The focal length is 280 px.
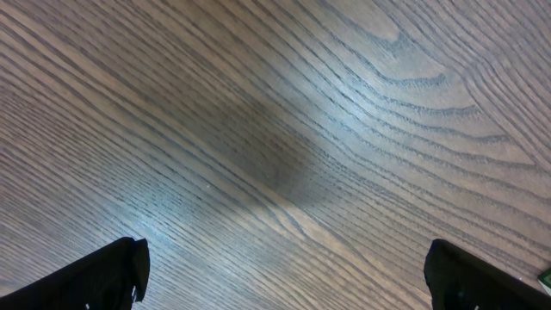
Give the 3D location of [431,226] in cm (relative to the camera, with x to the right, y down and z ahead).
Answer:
(11.2, 5.1, 20.0)

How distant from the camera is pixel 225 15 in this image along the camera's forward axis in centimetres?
15.9

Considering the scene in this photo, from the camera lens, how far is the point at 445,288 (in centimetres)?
8.3

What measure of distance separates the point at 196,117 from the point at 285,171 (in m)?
0.066

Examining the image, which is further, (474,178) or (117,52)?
(474,178)

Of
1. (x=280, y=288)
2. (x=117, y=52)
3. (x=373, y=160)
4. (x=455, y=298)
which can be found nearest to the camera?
(x=455, y=298)

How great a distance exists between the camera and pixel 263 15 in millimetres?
160

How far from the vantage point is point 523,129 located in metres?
0.184

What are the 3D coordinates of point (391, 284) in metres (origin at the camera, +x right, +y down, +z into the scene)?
(0.087, 0.098, 0.211)

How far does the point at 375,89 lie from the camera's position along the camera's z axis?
0.173 m

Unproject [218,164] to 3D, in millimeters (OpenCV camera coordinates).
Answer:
(-38, 6, 181)

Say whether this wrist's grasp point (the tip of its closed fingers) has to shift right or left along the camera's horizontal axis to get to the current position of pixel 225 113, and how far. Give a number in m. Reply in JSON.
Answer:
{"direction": "left", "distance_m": 0.030}

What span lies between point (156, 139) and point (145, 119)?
1.4 centimetres

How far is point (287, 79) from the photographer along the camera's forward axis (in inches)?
6.66

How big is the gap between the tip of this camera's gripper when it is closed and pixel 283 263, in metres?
0.116

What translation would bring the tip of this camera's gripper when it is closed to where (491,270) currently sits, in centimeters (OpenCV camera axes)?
(5.6, -0.4, -2.5)

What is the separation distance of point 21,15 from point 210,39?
0.339ft

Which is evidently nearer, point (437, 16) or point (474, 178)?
point (437, 16)

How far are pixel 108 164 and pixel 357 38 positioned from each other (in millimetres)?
173

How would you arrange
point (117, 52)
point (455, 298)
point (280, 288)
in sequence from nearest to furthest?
point (455, 298)
point (117, 52)
point (280, 288)

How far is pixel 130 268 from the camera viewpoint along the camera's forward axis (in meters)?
0.088

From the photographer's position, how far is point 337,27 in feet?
0.535

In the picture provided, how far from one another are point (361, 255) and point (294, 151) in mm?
93

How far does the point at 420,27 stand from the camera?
0.165 meters

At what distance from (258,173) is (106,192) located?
10.1cm

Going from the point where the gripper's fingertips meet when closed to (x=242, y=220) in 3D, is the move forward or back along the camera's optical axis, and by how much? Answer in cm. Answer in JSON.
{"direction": "forward", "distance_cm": 9.6}
